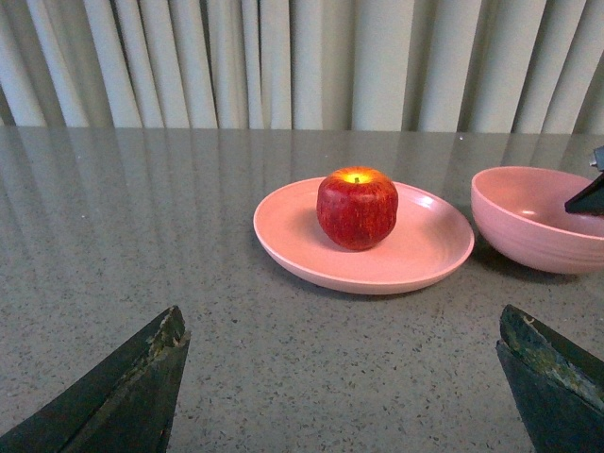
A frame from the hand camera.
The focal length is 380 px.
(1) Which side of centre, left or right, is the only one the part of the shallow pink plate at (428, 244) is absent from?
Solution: left
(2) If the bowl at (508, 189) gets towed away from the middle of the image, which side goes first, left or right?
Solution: right
